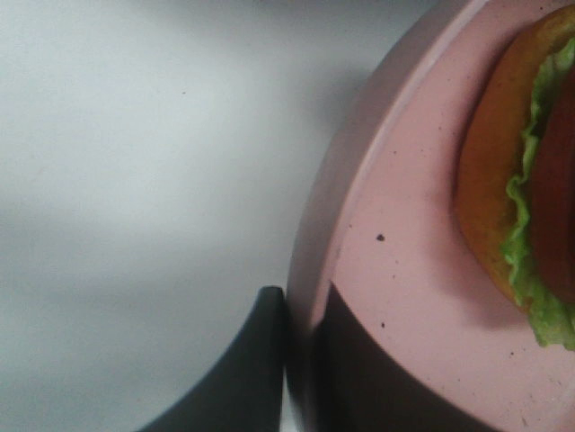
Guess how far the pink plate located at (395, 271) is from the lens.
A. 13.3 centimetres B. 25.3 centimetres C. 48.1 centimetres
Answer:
A.
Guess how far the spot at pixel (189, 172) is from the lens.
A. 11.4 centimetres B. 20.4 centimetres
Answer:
B.
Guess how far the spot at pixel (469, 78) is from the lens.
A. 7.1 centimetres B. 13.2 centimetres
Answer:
B.
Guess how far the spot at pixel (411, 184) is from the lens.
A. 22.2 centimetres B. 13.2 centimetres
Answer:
B.
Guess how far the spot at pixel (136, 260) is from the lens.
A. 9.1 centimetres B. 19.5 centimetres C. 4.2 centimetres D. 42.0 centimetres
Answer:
B.
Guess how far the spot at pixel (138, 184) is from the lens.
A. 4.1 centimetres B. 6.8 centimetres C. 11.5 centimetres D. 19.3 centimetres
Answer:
D.
